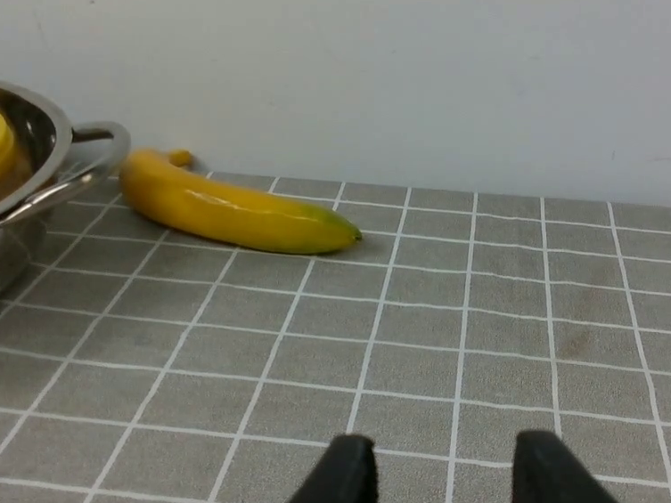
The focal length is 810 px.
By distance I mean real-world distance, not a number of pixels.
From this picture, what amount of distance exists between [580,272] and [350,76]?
19.3cm

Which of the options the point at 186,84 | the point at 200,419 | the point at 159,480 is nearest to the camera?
the point at 159,480

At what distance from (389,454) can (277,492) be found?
4.8cm

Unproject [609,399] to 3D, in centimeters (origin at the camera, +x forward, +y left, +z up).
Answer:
(35.4, -12.4, -6.7)

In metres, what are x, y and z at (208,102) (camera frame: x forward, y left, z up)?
(0.548, 0.084, 0.098)

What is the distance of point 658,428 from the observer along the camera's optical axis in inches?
13.30

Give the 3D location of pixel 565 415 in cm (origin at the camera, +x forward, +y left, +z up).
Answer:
(34.5, -10.1, -7.2)

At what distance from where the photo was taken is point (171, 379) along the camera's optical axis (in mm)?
369

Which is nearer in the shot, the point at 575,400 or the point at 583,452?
the point at 583,452

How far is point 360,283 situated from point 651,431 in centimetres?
17.0

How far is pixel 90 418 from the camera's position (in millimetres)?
348

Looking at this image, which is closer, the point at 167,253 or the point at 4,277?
the point at 4,277

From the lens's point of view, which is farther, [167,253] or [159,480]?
[167,253]

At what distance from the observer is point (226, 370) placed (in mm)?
374

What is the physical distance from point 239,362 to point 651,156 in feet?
1.018

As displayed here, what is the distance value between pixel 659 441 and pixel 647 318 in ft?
0.308

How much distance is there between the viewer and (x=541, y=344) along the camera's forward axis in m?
0.390

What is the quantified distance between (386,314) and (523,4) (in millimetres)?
209

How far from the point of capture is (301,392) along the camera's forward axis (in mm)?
360

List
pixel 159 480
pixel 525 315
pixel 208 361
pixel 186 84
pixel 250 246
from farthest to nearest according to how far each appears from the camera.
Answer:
pixel 186 84, pixel 250 246, pixel 525 315, pixel 208 361, pixel 159 480

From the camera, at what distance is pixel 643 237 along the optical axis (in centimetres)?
48.4

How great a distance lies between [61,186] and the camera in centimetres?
37.8

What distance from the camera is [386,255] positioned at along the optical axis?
465mm
